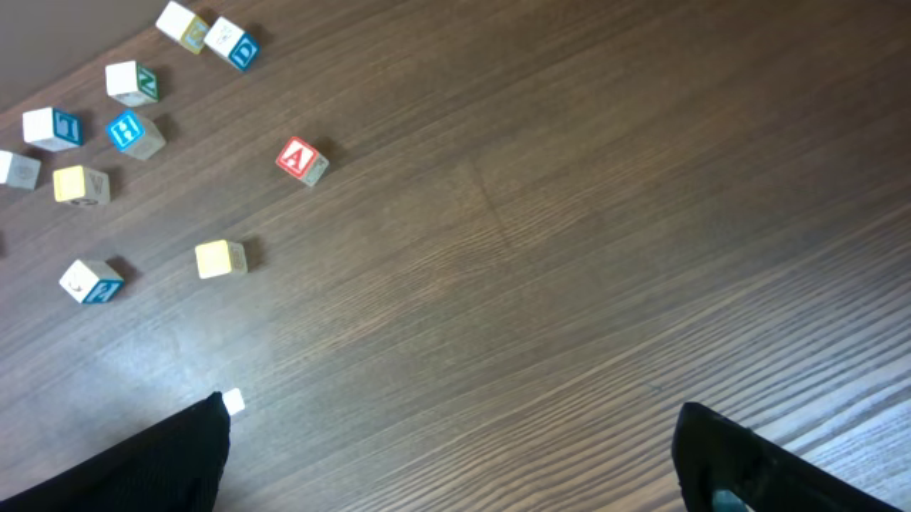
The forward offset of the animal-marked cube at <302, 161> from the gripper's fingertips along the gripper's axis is 13.3 in.
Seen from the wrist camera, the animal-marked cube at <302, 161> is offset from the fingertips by 5.4 in to the left.
